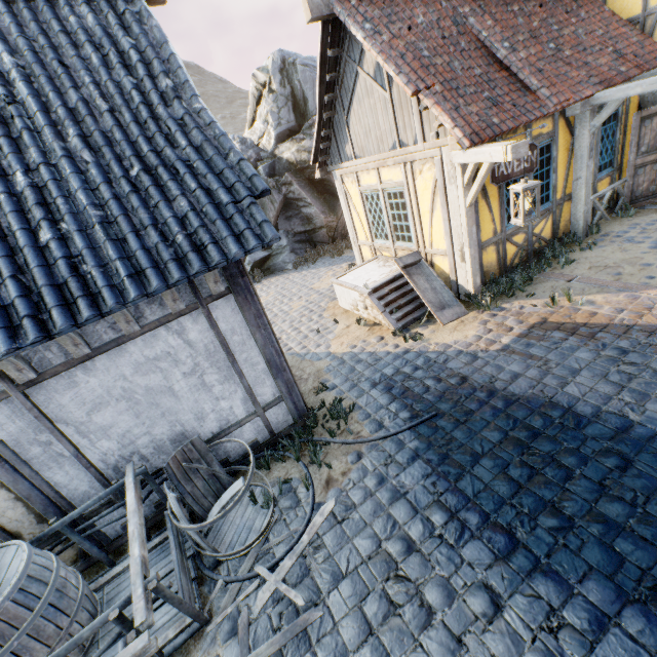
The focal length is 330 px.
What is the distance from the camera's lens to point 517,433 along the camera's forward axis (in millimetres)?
3971

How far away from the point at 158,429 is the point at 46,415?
1.13 metres

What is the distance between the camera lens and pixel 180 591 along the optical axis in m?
3.16

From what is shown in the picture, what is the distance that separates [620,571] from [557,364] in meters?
2.66

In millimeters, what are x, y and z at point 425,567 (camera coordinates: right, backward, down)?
(911, -3086, 2242)

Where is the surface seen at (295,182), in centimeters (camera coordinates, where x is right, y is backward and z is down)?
(-128, -1260, -561)

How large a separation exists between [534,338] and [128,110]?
6.21 m

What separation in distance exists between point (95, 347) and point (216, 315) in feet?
4.21

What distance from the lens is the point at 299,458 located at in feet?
14.8

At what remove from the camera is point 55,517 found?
3590mm

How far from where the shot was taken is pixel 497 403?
444 centimetres

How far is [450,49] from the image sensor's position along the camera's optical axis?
5.99 metres

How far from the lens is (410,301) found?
7.04 meters

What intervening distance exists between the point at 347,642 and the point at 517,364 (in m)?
4.03

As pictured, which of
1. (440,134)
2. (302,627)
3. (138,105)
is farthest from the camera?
(440,134)

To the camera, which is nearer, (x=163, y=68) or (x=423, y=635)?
(x=423, y=635)

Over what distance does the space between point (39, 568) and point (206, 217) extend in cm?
362

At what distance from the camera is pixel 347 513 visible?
148 inches

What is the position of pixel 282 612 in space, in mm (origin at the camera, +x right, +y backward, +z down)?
(-434, -3119, 2695)

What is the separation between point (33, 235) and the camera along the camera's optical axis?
2.81 metres

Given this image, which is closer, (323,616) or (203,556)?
(323,616)

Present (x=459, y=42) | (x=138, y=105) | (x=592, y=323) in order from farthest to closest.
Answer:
1. (x=459, y=42)
2. (x=592, y=323)
3. (x=138, y=105)
